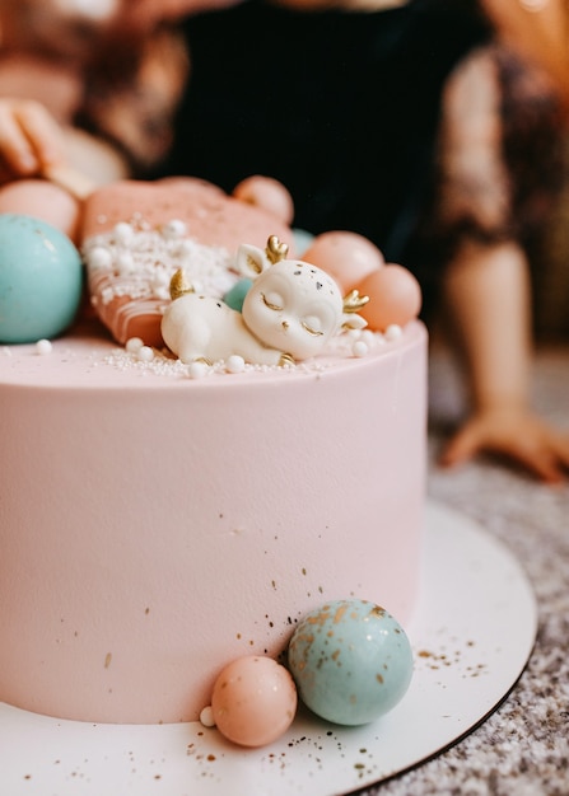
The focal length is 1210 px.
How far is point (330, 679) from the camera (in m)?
0.372
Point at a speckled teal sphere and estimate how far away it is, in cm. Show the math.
Location: (350, 661)
Endpoints: (321, 608), (379, 715)
Size in pixels = √((379 − 321)² + (715 − 608)²) = 122 px
Actual size ≈ 3.8 cm
Depth = focal length × actual size / size in pixels = 1210 × 3.8 / 122 = 37.7 cm
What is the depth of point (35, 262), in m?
0.415
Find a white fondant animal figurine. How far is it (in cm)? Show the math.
Location: (266, 313)
Endpoints: (162, 328), (365, 298)
Size in pixels = √((365 − 162)² + (328 − 298)²) = 205 px
Actual size ≈ 6.6 cm
Depth = focal length × actual size / size in pixels = 1210 × 6.6 / 205 = 39.0 cm
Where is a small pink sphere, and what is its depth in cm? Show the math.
Location: (253, 701)
Endpoints: (243, 745), (262, 656)
Size in pixels = √((262 − 243)² + (745 − 656)²) = 91 px
Actual size ≈ 2.8 cm
Depth = focal length × actual size / size in pixels = 1210 × 2.8 / 91 = 37.2 cm
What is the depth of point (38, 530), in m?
0.381
